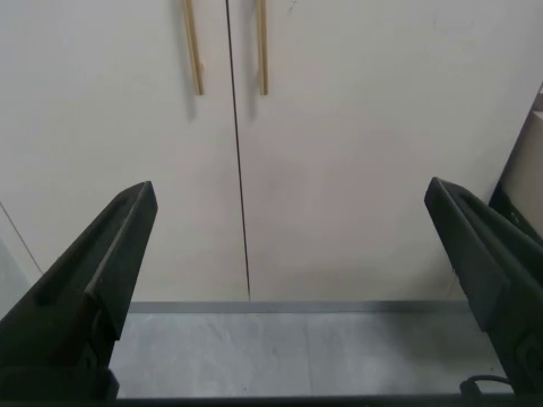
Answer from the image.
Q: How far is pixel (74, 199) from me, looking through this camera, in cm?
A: 60.4 centimetres
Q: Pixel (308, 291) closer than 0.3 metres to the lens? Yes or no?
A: no
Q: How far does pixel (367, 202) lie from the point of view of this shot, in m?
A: 0.610 metres
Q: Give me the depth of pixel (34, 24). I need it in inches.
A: 17.4 inches
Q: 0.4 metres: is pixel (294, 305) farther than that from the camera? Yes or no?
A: yes
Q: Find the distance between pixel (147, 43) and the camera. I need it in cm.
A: 45.5 centimetres
